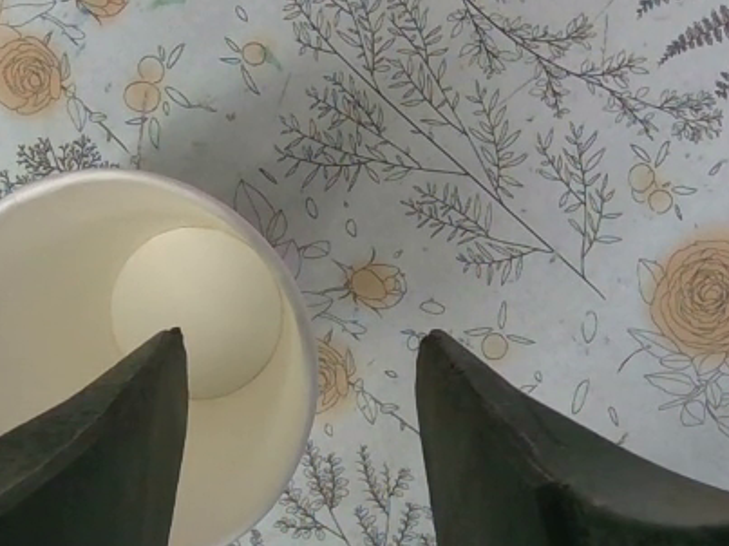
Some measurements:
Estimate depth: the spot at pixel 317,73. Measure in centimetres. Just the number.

27.0

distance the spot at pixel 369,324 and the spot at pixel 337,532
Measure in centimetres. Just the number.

7.6

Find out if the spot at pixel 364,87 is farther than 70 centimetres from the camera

no

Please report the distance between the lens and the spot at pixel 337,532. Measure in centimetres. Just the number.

28.3

